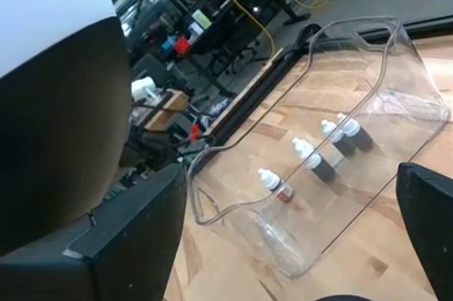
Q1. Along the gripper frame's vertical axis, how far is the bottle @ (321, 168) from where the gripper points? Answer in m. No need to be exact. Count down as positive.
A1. 0.15

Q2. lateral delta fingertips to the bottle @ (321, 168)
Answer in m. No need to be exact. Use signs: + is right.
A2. 0.05

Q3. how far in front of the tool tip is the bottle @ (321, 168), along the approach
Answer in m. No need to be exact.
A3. 0.29

